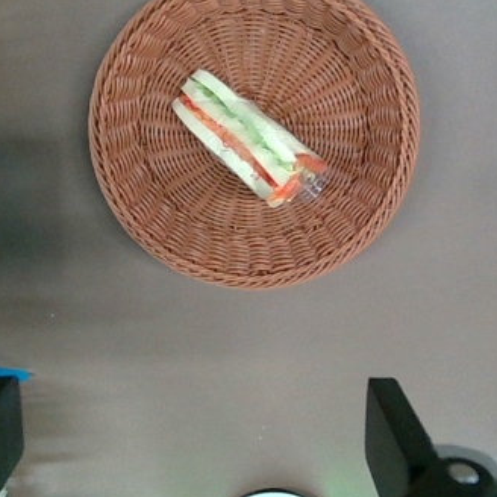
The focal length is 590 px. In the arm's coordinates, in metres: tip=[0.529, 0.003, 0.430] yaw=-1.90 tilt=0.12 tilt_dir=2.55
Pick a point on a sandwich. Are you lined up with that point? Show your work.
Sandwich: pixel (252, 138)
Where the gripper would land: (236, 149)
Error right in the image ≈ 0.013 m
Error up in the image ≈ 0.009 m
Image right, in the arm's axes = (cos(yaw), sin(yaw)) = (cos(-1.90), sin(-1.90)) = (-0.323, -0.946)
Image up, in the arm's axes = (-sin(yaw), cos(yaw)) = (0.946, -0.323)
Move = error right · image right + error up · image up = 0.013 · (-0.323, -0.946) + 0.009 · (0.946, -0.323) = (0.004, -0.015) m
New position = tip + move = (0.529, 0.003) + (0.004, -0.015) = (0.533, -0.012) m
Distance to move = √(0.004² + (-0.015)²) = 0.016 m
Lined up (within 0.02 m)? 0.016 < 0.02, so yes
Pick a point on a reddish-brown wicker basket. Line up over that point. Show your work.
Reddish-brown wicker basket: pixel (149, 208)
Where the gripper would land: (236, 149)
Error right in the image ≈ -0.089 m
Error up in the image ≈ -0.071 m
Image right, in the arm's axes = (cos(yaw), sin(yaw)) = (cos(-1.90), sin(-1.90)) = (-0.323, -0.946)
Image up, in the arm's axes = (-sin(yaw), cos(yaw)) = (0.946, -0.323)
Move = error right · image right + error up · image up = -0.089 · (-0.323, -0.946) + (-0.071) · (0.946, -0.323) = (-0.038, 0.107) m
New position = tip + move = (0.529, 0.003) + (-0.038, 0.107) = (0.491, 0.110) m
Distance to move = √((-0.038)² + 0.107²) = 0.114 m
Already lined up (within 0.02 m)? 0.114 ≥ 0.02, so no
